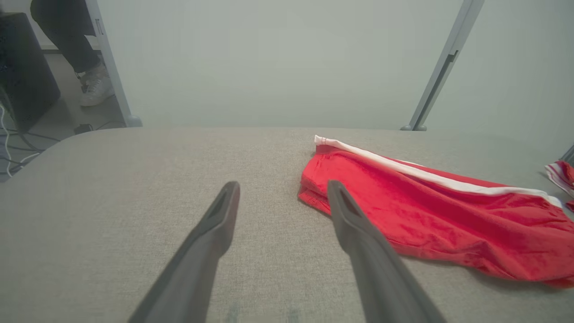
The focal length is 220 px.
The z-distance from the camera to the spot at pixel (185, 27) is 22.1 inches.
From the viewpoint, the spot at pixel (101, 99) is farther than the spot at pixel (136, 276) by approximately 50.2 inches.
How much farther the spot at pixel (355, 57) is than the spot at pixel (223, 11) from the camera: 4.2 inches.
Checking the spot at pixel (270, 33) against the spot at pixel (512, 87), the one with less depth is the spot at pixel (270, 33).
